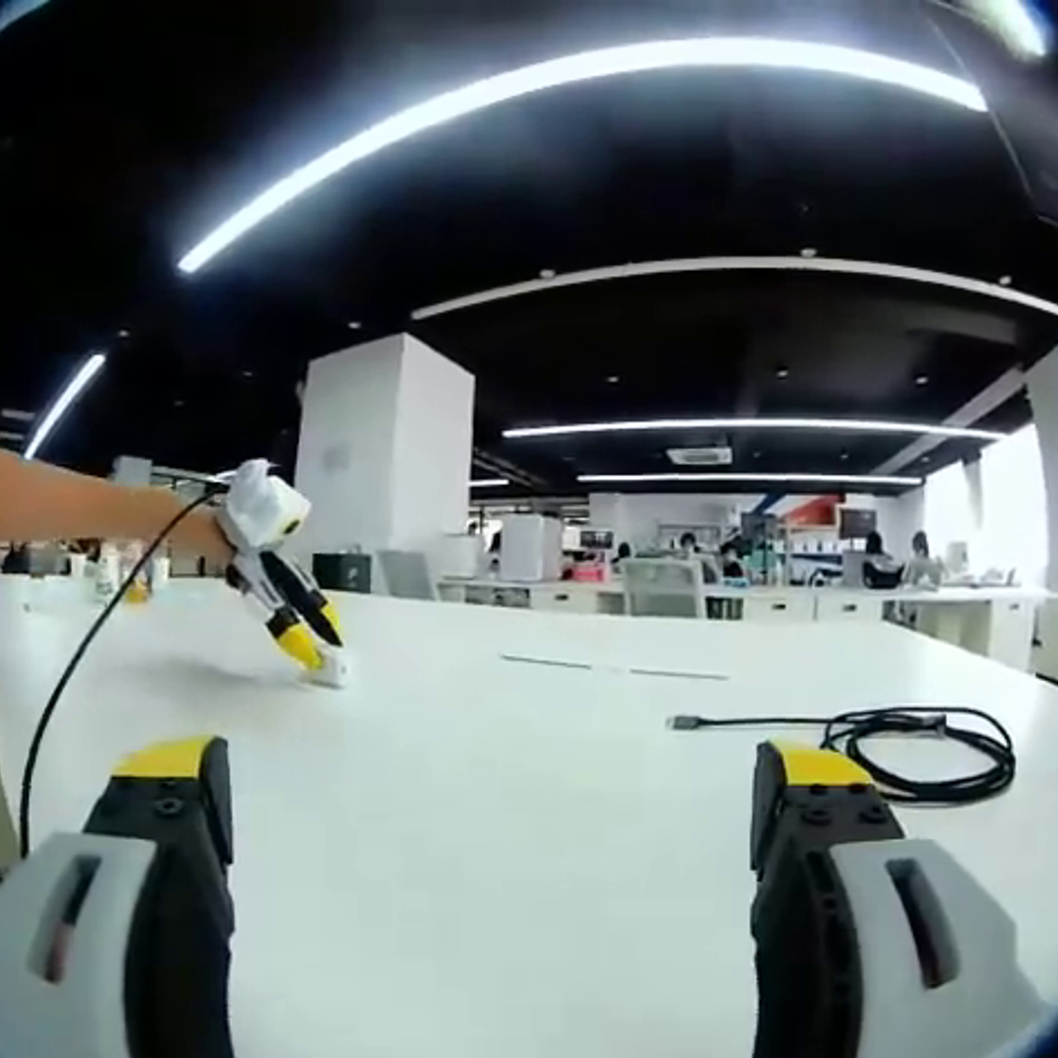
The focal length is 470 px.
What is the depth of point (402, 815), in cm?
21.0
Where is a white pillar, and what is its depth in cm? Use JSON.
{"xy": [387, 407], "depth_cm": 323.1}
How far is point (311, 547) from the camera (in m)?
3.40
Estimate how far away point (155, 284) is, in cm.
230.5
